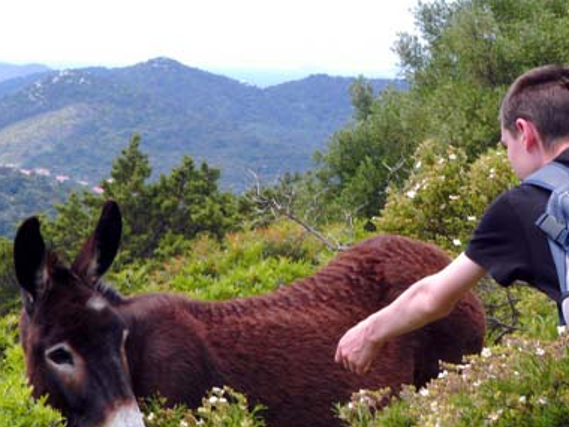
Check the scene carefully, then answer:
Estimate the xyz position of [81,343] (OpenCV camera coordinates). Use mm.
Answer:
(-1251, 803, 4962)

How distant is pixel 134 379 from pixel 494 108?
20858 millimetres

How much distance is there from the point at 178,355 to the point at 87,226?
22.0 meters

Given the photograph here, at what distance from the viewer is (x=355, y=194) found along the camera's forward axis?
30604 mm

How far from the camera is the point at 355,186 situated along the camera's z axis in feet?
102

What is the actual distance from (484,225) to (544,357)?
3.64ft

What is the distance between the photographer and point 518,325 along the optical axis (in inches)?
287

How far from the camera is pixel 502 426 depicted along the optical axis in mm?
3581

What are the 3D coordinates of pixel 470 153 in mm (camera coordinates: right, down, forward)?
(5495, -1762, 24003)

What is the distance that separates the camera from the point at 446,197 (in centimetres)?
953

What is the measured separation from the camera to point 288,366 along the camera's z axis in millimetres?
5665

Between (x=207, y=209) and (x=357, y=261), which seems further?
(x=207, y=209)

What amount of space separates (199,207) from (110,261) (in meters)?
20.6

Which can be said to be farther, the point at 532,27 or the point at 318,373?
the point at 532,27

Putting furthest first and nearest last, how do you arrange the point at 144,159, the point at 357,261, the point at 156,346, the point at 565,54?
the point at 144,159 → the point at 565,54 → the point at 357,261 → the point at 156,346

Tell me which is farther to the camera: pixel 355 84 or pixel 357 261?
pixel 355 84

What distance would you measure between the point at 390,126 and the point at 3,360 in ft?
94.9

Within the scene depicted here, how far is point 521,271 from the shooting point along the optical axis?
296cm

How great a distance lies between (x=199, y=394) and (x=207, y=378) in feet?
0.41

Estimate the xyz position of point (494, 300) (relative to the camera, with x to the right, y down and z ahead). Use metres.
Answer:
(2.15, 0.89, 8.28)

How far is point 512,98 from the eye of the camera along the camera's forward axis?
3293 millimetres

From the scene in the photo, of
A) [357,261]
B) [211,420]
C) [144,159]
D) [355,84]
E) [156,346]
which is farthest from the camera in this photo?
[355,84]

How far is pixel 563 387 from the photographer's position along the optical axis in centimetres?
366
